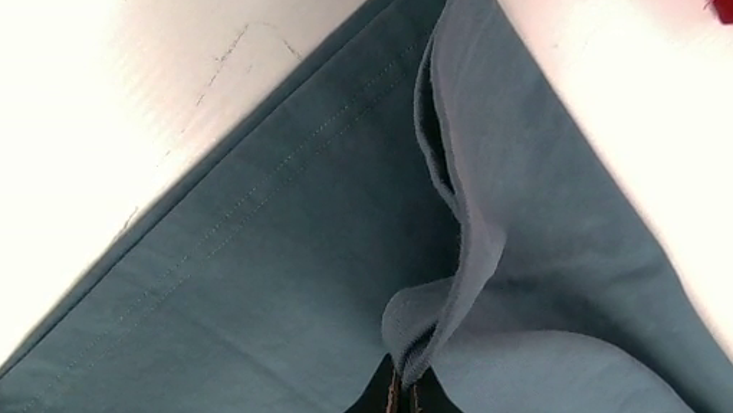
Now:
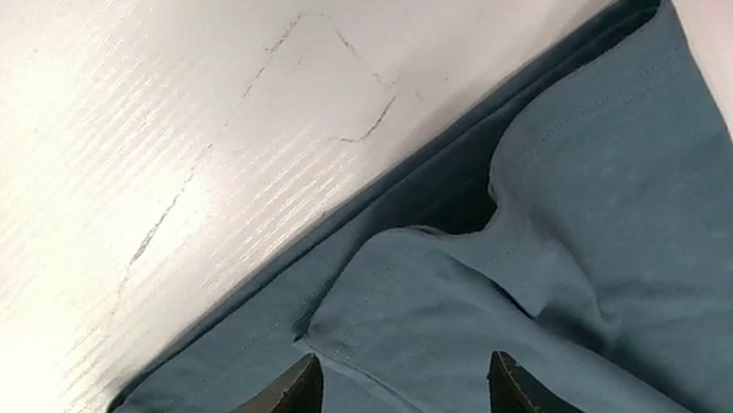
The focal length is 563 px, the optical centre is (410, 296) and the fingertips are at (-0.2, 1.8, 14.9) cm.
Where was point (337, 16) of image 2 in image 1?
[281, 25]
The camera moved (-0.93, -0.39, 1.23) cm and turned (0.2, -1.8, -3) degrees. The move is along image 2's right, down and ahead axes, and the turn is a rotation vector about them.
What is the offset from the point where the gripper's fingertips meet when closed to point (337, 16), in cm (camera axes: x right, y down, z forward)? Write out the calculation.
Same point in image 1: (281, 25)
Lens distortion: small
Without the rotation = (281, 25) rotated by (-0.2, 1.8, 3) degrees = (314, 23)
Parallax in x = 314 − 337 = -23 px
Pixels from centre = 314 − 410 = -96 px
Depth = (focal length × move right − pixels from centre × move ahead) ÷ parallax = (563 × (-0.93) − (-96) × 1.23) ÷ (-23) = (-523.59 − (-118.08)) ÷ (-23) = -405.51 ÷ (-23) = 17.6 cm
Right of the camera = (x − centre x) × depth ÷ focal length = (337 − 410) × 17.6 ÷ 563 = -2.3 cm
Down from the camera = (y − centre y) × depth ÷ focal length = (16 − 296) × 17.6 ÷ 563 = -8.8 cm
Offset = (right, down, depth) − fingertips = (-2.3, -8.8, 17.6) − (-0.2, 1.8, 14.9) = (-2.1, -10.6, 2.7) cm
Would closing now pinch that exact spot? no
